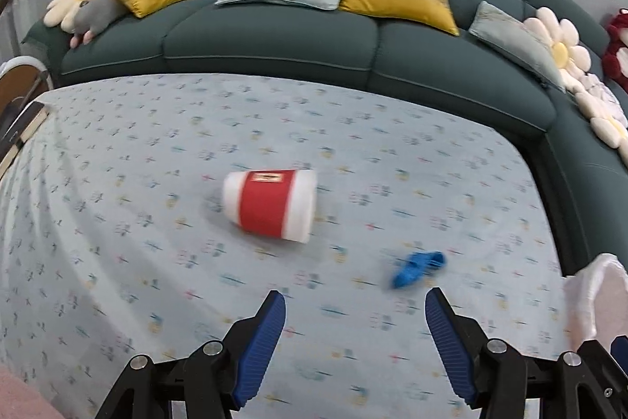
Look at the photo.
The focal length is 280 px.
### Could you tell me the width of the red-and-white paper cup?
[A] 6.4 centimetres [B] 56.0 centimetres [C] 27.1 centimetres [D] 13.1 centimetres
[A] 6.4 centimetres

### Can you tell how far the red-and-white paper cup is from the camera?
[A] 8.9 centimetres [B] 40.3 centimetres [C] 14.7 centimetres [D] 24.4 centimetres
[D] 24.4 centimetres

